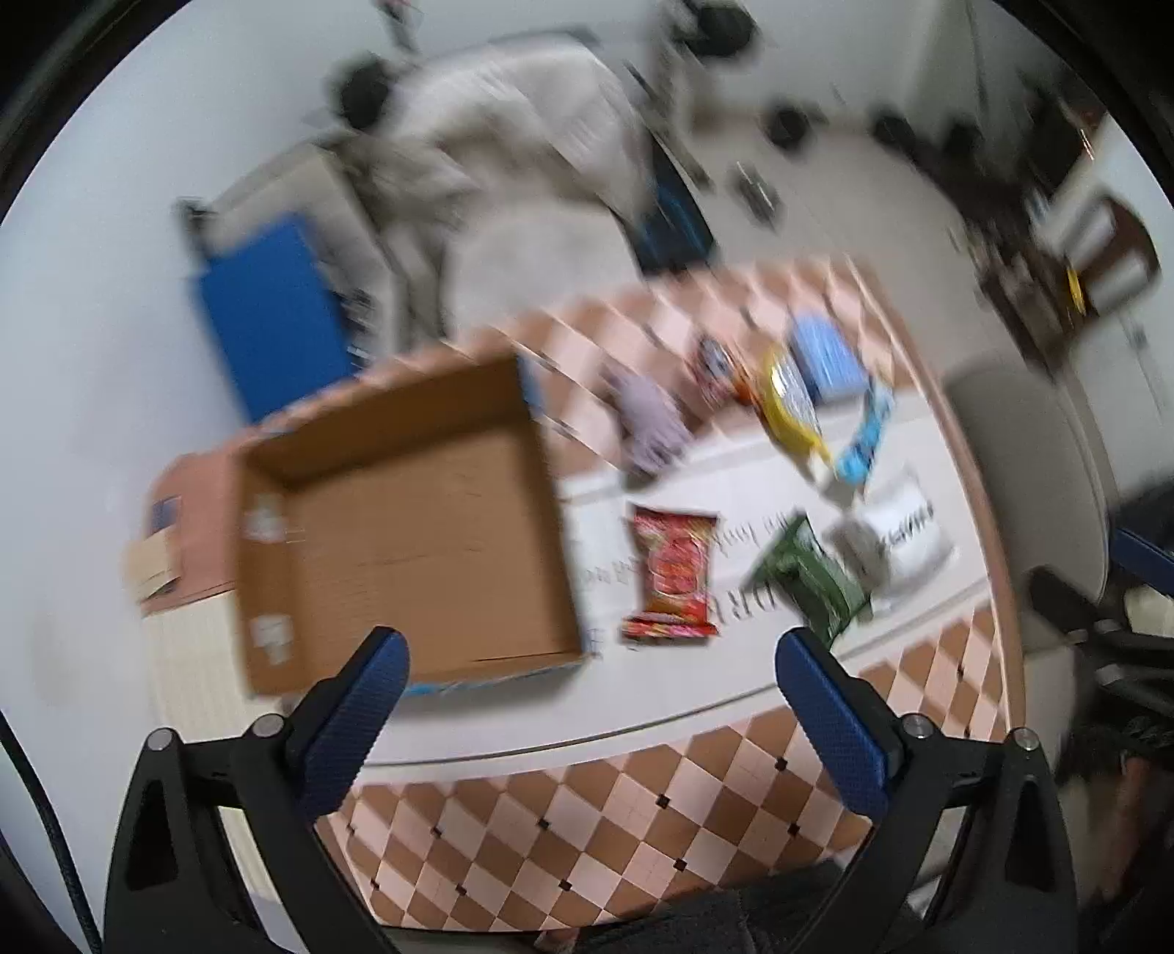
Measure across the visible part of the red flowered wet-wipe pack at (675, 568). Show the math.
Real span ≈ 11.8 cm
Edges: (668, 638), (681, 514)
Apparent span = sqrt((681 - 668)^2 + (638 - 514)^2) = 125 px
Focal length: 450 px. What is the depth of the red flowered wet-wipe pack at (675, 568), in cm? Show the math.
Depth = focal length * real span / apparent span = 450 * 11.8 / 125 = 42.5 cm
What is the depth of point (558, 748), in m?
0.39
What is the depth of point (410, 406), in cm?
40.2
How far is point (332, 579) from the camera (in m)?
0.44
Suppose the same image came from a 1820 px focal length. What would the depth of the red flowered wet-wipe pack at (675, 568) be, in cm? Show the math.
Depth = focal length * real span / apparent span = 1820 * 11.8 / 125 = 171.8 cm
